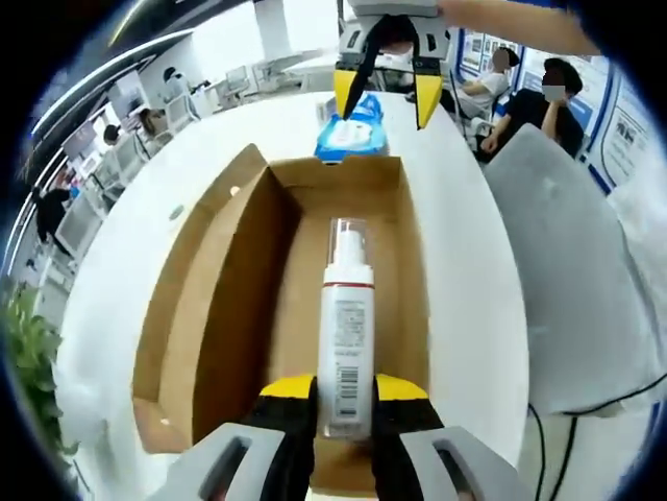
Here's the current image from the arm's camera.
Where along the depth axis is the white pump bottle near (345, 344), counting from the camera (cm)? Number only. 10.3
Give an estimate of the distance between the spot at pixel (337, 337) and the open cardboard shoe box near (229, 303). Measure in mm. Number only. 116
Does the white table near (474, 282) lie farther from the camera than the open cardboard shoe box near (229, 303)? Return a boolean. True
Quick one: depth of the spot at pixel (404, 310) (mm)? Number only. 206
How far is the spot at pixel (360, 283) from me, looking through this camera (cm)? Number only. 11.5
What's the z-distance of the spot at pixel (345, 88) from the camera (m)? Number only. 0.135
